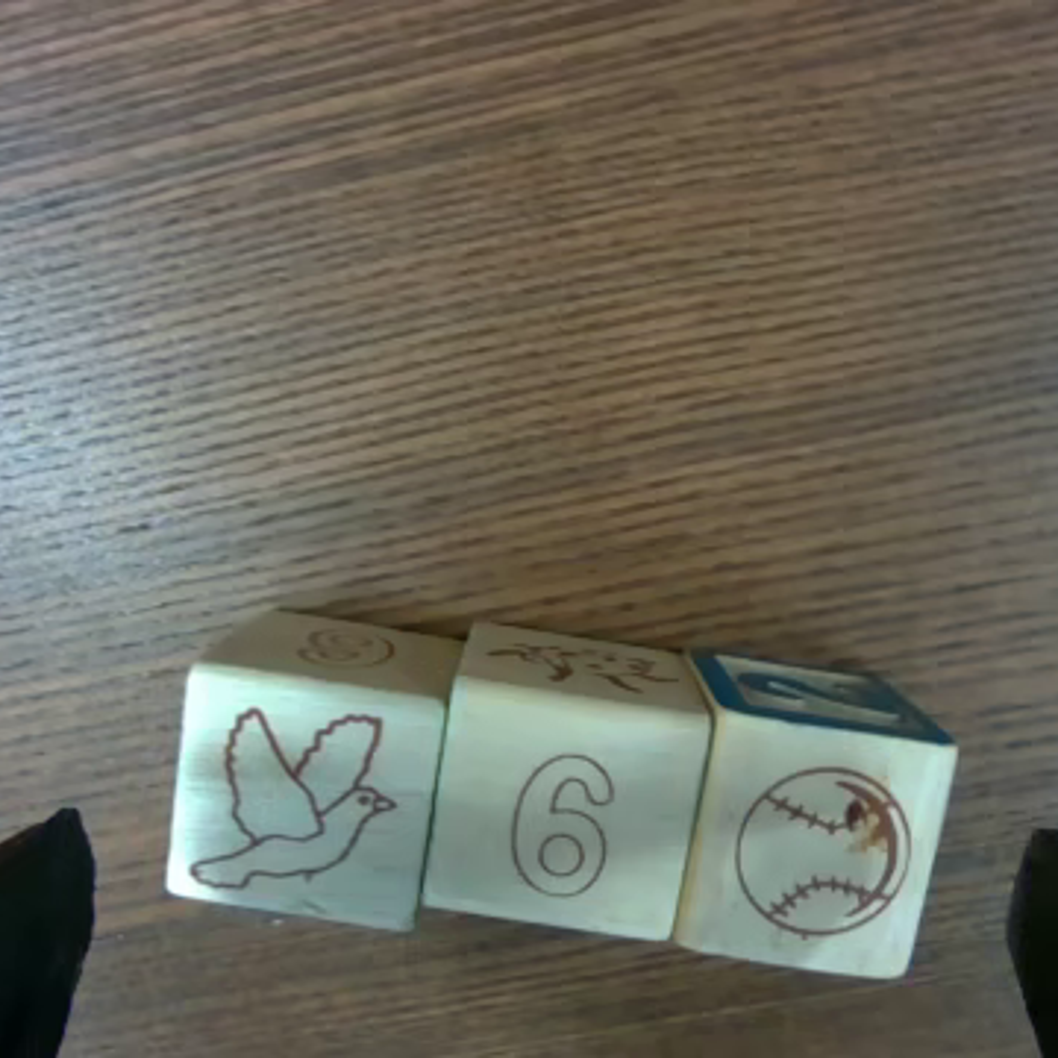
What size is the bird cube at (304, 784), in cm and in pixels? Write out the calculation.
Real span ≈ 3.8 cm
Edge pixels: (283, 910), (332, 620)
Span in pixels = √((332 - 283)² + (910 - 620)²) = 294 px
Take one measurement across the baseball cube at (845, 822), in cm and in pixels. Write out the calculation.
Real span ≈ 2.8 cm
Edge pixels: (703, 802), (939, 836)
Span in pixels = √((939 - 703)² + (836 - 802)²) = 238 px
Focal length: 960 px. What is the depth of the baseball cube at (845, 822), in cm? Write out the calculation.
Depth = focal length · real span / span in pixels = 960 · 2.8 / 238 = 11.3 cm
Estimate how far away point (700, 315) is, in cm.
13.4
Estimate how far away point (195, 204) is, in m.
0.133
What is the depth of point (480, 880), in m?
0.113
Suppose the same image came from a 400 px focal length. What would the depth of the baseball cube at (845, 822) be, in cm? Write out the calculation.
Depth = focal length · real span / span in pixels = 400 · 2.8 / 238 = 4.7 cm
